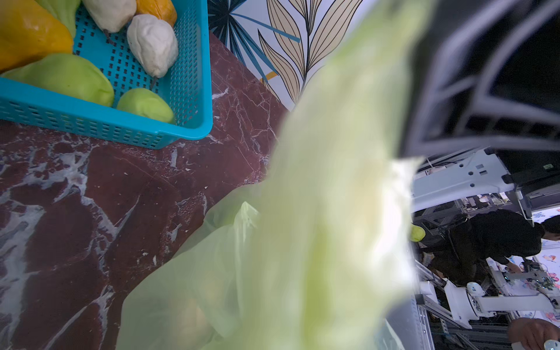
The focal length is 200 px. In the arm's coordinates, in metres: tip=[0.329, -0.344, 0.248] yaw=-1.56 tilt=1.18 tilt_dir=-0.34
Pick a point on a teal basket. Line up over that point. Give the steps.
Teal basket: at (187, 85)
Spot straight below the gripper: (160, 300)
Offset right in the picture ≈ -0.059 m (as if seen from straight overhead; perspective puts the point's pixel right of the landing spot)
Offset up in the picture ≈ 0.273 m
Picture right, in the arm's axes = (cos(yaw), sin(yaw)) = (cos(-1.56), sin(-1.56)) = (0.011, -1.000)
Picture up, in the arm's axes = (-sin(yaw), cos(yaw)) = (1.000, 0.011)
Move = offset right × picture right + offset up × picture up = -0.059 × (0.011, -1.000) + 0.273 × (1.000, 0.011) = (0.272, 0.062) m
Goal = tip + move = (0.329, -0.344) + (0.272, 0.062) = (0.601, -0.282) m
Length of the move = √(0.272² + 0.062²) = 0.279 m
Already lined up (within 0.02 m)? 0.279 ≥ 0.02, so no
